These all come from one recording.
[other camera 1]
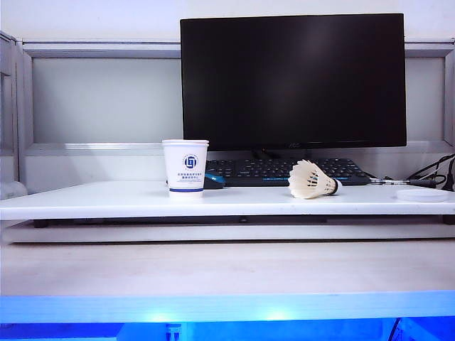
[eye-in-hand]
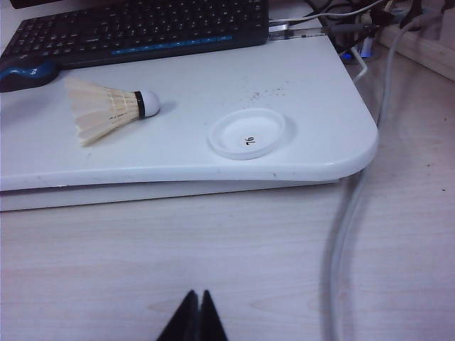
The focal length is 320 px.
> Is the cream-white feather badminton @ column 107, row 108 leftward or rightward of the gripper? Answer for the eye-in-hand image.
left
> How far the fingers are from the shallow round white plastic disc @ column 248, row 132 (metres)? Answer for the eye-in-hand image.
about 0.21 m
